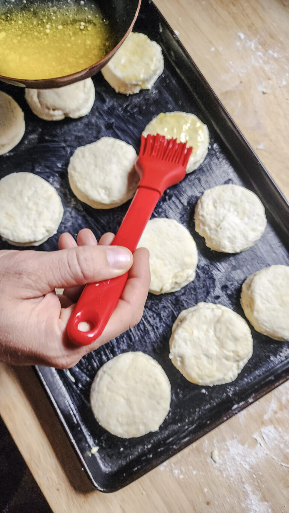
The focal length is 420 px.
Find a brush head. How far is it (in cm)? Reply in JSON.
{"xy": [161, 162], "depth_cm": 33.5}
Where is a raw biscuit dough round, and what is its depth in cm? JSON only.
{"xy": [210, 343], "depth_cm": 33.7}
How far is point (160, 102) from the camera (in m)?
0.36
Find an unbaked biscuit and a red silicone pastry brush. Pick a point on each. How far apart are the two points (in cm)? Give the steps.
Unbaked biscuit: at (130, 395), depth ≈ 33.1 cm
Red silicone pastry brush: at (149, 191), depth ≈ 32.3 cm
Offset across the image ≈ 16.0 cm
Depth offset = 33.1 - 32.3 = 0.8 cm
Straight-line distance = √(offset across the image² + depth offset²) = √(16.0² + 0.8²) = 16.0 cm
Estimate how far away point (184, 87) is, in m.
0.36
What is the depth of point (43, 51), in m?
0.28
